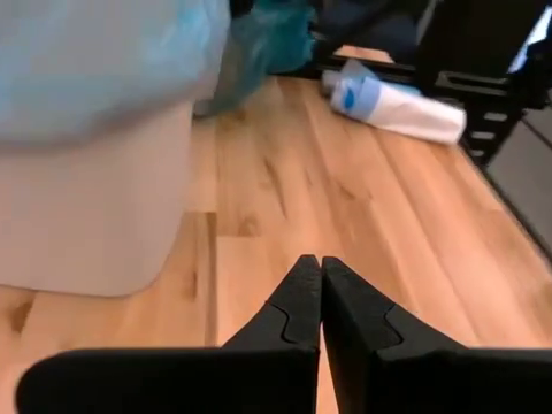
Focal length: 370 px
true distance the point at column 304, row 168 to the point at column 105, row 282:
25.4 cm.
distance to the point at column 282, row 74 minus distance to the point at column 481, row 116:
-11.4 cm.
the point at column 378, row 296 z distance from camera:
7.6 cm.
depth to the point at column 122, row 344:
25.9 cm.
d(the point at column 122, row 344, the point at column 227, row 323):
7.3 cm.
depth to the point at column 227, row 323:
28.4 cm.
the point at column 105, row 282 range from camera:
27.1 cm.
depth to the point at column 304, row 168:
44.5 cm.
